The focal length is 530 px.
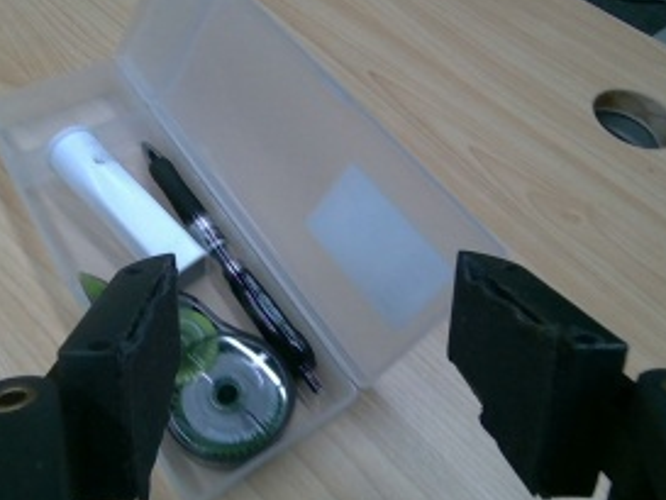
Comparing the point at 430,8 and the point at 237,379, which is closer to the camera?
the point at 237,379

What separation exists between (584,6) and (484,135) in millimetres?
168

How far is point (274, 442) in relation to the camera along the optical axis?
0.20 m

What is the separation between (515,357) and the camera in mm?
82

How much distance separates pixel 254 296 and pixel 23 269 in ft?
0.34

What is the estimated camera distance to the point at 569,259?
26.8 cm

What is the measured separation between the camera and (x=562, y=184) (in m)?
0.29

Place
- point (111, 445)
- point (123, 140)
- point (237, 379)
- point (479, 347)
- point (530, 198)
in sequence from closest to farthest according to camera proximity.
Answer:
point (111, 445), point (479, 347), point (237, 379), point (123, 140), point (530, 198)

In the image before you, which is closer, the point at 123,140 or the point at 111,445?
the point at 111,445

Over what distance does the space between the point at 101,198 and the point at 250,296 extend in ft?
0.26

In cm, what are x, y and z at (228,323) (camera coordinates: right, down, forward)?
(-4.4, 3.1, 21.9)

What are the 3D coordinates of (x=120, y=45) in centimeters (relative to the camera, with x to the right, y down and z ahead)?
(-11.3, -11.0, 27.2)

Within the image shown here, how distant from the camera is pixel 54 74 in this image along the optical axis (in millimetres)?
279

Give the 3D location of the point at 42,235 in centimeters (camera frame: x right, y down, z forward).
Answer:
(-13.1, -0.7, 22.5)

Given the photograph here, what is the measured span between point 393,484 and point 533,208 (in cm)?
15.8

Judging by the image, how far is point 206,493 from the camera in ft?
0.60

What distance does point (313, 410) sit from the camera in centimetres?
20.6

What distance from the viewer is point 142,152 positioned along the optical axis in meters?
0.26

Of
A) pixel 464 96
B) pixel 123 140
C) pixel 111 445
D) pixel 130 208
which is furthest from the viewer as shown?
pixel 464 96

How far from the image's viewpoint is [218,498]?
184 mm

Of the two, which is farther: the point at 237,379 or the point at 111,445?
the point at 237,379

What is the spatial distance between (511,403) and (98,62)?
29.2 cm
